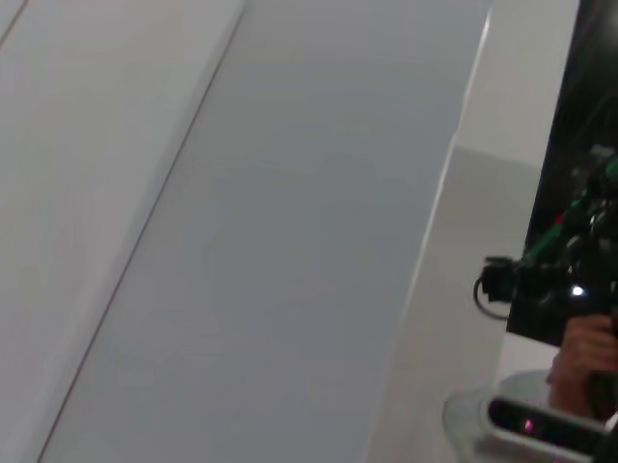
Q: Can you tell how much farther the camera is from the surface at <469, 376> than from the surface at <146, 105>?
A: 868 mm
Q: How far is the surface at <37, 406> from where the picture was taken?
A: 699 mm
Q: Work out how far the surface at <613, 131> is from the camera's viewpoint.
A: 3866 mm
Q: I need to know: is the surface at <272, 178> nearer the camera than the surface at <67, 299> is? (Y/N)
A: N
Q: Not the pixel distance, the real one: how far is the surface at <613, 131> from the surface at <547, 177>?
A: 504 mm
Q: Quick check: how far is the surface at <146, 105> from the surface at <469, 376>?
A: 1219 mm
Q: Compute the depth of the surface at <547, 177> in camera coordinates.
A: 3914 mm
